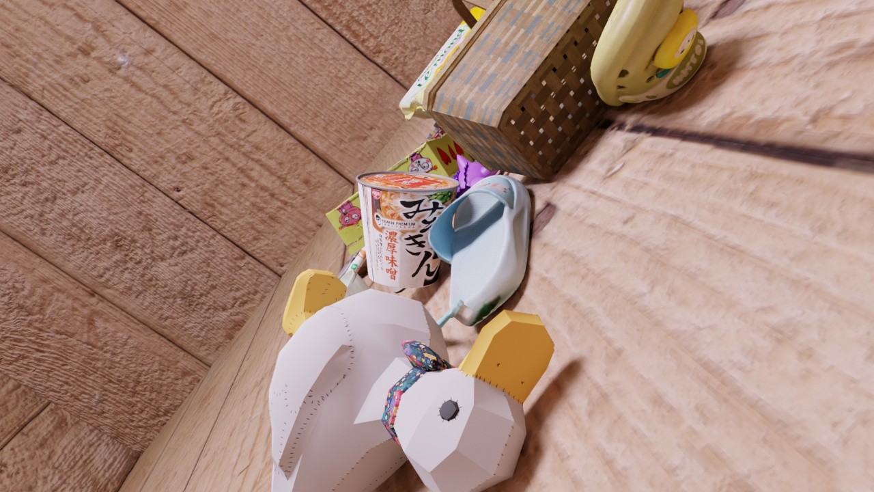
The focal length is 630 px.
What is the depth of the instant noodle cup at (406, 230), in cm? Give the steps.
Opposite edges: (407, 171), (407, 288)
True size ≈ 14.2 cm
Size in pixels = 288 − 171 = 117 px
Depth = focal length × true size / size in pixels = 630 × 14.2 / 117 = 76.5 cm
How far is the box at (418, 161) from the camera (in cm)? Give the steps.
Opposite edges: (338, 234), (458, 144)
True size ≈ 23.4 cm
Size in pixels = √((458 − 338)² + (234 − 144)²) = 150 px
Depth = focal length × true size / size in pixels = 630 × 23.4 / 150 = 98.3 cm
